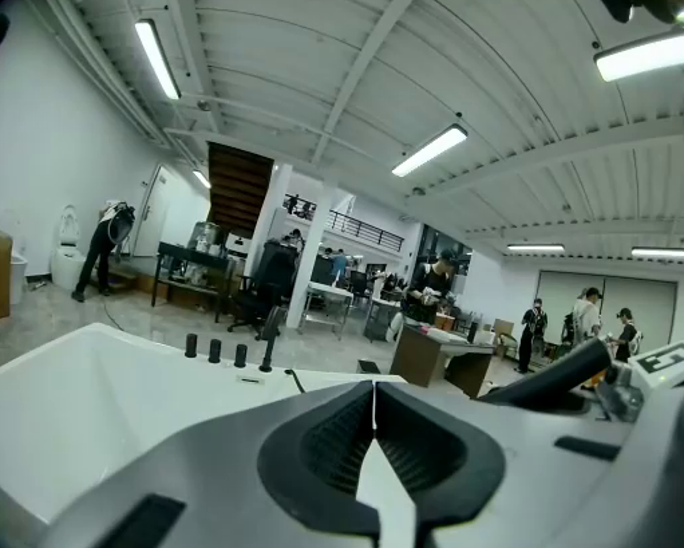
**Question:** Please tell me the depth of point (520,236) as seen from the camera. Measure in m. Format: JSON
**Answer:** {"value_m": 3.143}

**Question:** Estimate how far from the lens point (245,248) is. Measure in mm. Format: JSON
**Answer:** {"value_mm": 3934}

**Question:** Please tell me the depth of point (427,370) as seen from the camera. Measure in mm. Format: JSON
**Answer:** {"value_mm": 1328}

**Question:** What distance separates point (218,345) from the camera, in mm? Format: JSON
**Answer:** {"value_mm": 734}

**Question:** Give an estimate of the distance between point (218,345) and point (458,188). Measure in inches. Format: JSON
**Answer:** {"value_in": 127.4}

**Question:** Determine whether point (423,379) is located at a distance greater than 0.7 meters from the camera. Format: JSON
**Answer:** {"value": true}

